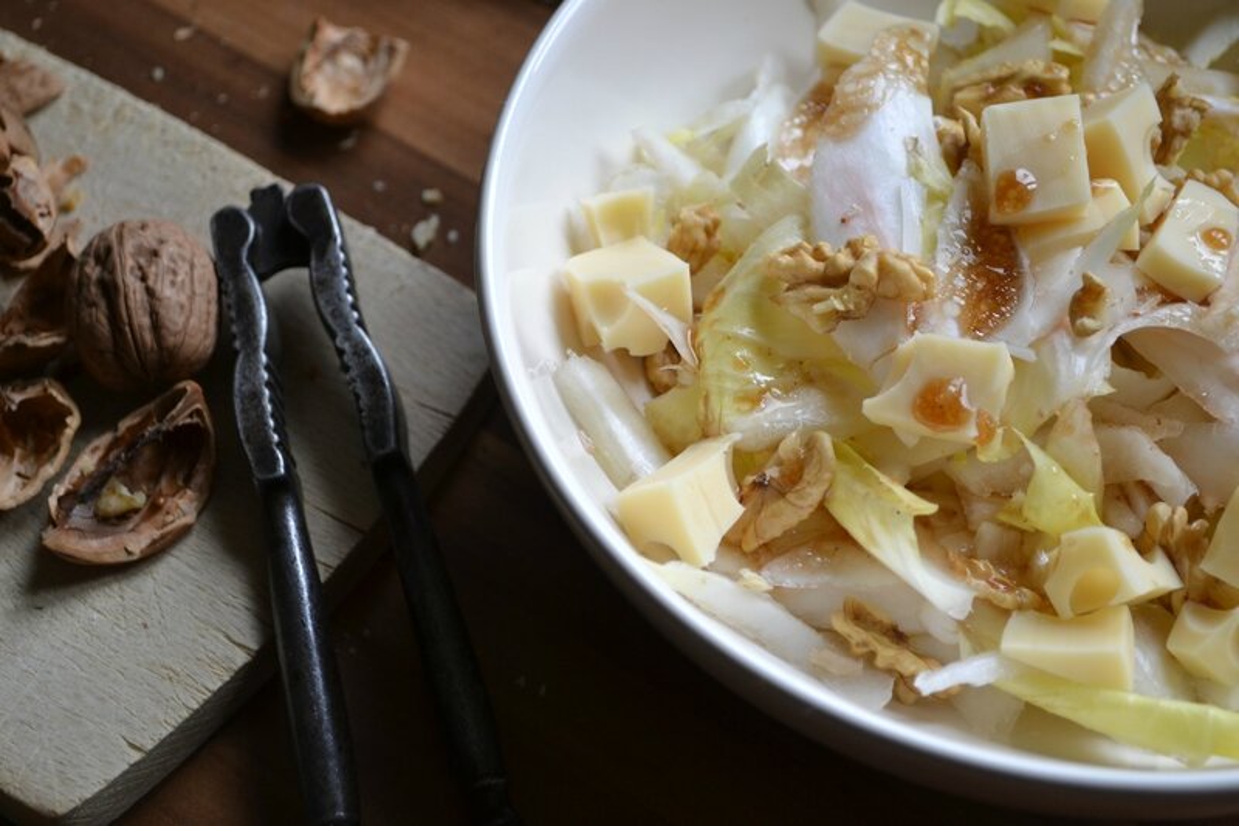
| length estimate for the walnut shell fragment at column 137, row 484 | 1.7 inches |
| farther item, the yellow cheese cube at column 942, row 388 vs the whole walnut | the whole walnut |
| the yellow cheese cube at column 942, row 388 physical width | 0.8 inches |
